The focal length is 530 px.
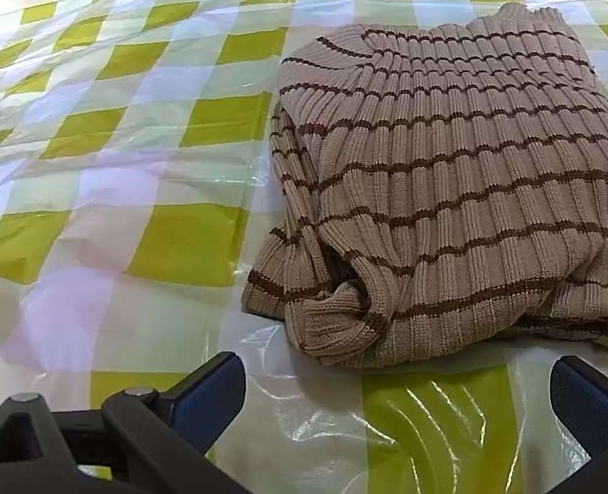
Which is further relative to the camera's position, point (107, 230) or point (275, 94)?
point (275, 94)

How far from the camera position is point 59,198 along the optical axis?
294 mm

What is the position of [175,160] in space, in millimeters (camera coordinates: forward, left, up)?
(307, 78, 50)

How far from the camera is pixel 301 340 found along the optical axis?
184mm

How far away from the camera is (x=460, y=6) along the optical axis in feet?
1.422

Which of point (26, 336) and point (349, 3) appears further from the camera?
point (349, 3)

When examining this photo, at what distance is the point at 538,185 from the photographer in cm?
20.0

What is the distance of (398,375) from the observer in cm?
18.7

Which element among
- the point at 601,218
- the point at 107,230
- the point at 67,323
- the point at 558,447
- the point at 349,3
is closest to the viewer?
the point at 558,447

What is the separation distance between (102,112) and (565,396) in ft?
1.166

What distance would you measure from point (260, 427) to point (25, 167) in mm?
256

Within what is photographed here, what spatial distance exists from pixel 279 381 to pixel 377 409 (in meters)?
0.037

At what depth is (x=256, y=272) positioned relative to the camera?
21.1 centimetres

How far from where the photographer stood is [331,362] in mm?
182

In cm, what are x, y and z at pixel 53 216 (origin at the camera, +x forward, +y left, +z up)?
(28.3, 14.8, 1.7)

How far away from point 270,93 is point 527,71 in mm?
170

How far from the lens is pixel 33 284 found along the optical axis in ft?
0.805

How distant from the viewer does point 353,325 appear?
0.173 meters

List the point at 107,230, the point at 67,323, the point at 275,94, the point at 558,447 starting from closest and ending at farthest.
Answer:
1. the point at 558,447
2. the point at 67,323
3. the point at 107,230
4. the point at 275,94

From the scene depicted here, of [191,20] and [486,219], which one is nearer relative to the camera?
[486,219]

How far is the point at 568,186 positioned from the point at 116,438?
7.52 inches

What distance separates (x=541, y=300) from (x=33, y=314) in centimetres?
22.3

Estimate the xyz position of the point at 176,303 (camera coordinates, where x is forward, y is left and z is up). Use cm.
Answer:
(22.5, 5.6, -2.4)
